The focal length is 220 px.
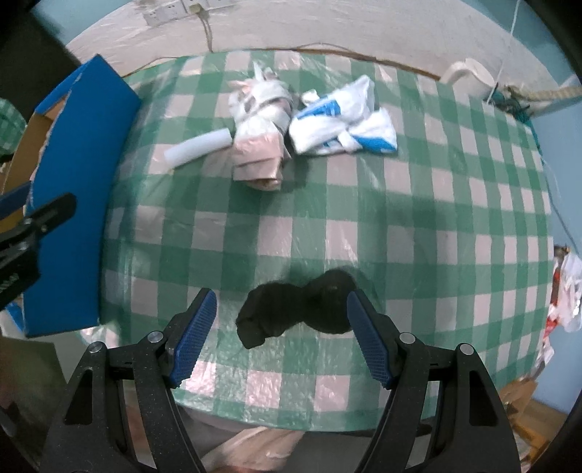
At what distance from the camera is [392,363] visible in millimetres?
62

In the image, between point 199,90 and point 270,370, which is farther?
point 199,90

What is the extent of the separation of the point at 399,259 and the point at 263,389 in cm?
17.3

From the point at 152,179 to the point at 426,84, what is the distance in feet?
1.102

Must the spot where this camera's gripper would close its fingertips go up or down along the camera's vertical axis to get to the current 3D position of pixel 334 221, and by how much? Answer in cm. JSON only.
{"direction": "up", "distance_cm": 5.0}

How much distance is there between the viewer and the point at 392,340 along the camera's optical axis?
7.1cm

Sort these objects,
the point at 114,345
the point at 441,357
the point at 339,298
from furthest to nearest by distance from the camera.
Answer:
the point at 114,345 → the point at 339,298 → the point at 441,357

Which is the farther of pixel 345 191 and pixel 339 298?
pixel 345 191

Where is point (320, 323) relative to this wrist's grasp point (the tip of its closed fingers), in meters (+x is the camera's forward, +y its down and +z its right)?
(0.034, 0.032, 0.029)

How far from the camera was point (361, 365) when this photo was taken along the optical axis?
0.168m

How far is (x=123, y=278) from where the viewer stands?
186mm

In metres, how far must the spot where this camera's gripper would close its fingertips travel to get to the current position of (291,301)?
0.034

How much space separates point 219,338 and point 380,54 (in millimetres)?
548

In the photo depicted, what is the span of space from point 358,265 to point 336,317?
5.6cm

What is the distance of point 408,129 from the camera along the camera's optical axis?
201 mm

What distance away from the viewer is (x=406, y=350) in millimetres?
64

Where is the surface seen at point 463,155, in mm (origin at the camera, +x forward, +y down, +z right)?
(193, -98, 223)

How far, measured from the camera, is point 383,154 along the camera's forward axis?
0.204 metres

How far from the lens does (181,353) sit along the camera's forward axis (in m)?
0.067

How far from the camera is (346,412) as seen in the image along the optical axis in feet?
0.504

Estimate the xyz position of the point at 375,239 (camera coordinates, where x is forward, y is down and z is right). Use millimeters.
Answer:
(195, 3, 87)

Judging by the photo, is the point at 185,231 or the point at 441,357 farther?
the point at 185,231

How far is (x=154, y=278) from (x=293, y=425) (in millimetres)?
190

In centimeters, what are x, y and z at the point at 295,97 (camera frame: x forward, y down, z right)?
(21.0, -14.9, 1.6)

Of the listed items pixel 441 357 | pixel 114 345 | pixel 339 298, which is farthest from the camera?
pixel 114 345

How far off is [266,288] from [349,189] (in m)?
0.118

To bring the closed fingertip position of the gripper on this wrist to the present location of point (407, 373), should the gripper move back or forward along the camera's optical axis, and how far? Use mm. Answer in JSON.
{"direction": "back", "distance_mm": 76}
